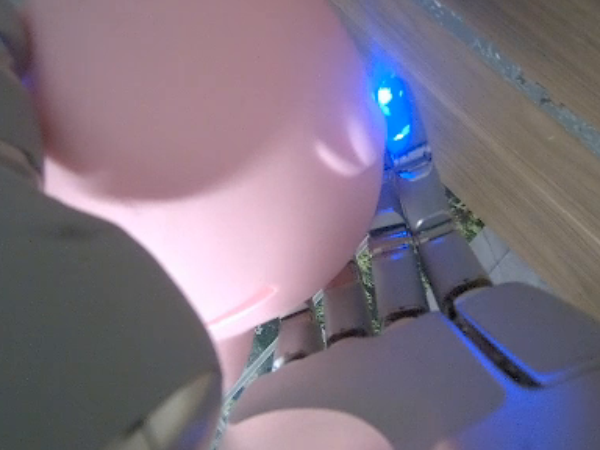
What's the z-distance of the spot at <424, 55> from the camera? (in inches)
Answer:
Somewhere near 14.3 inches.
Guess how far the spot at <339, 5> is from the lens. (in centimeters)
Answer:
It's about 44.2 centimeters away.
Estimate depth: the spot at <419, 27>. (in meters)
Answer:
Maybe 0.342 meters.
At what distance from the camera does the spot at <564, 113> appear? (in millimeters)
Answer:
I'd say 260 millimeters.
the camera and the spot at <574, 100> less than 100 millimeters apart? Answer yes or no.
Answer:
No.
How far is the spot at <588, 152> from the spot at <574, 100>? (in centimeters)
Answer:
Looks like 4.6 centimeters.
